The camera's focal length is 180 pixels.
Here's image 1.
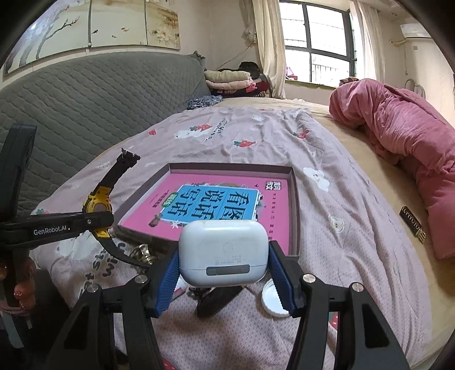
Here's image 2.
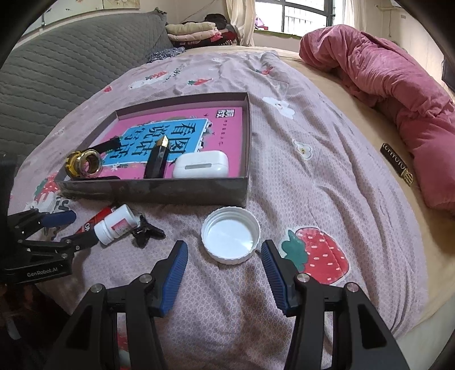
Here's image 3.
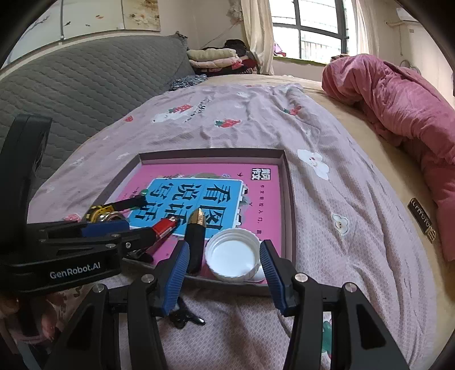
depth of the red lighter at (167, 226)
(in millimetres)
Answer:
~201 mm
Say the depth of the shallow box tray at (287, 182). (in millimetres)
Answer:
~233 mm
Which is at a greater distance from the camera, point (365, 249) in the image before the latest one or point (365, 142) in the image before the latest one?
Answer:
point (365, 142) in the image before the latest one
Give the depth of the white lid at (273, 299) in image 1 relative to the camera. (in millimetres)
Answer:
~173 mm
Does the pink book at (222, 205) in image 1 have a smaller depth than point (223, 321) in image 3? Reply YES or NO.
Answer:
NO
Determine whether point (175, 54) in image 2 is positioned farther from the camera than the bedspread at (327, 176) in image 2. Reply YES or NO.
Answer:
YES
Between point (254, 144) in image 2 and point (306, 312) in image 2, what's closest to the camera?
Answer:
point (306, 312) in image 2
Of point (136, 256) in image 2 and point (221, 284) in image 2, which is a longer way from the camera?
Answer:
point (136, 256) in image 2
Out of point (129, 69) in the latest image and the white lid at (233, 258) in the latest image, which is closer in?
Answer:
the white lid at (233, 258) in the latest image
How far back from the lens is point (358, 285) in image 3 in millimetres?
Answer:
~139 mm
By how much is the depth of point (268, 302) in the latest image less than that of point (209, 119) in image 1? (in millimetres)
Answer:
655 mm
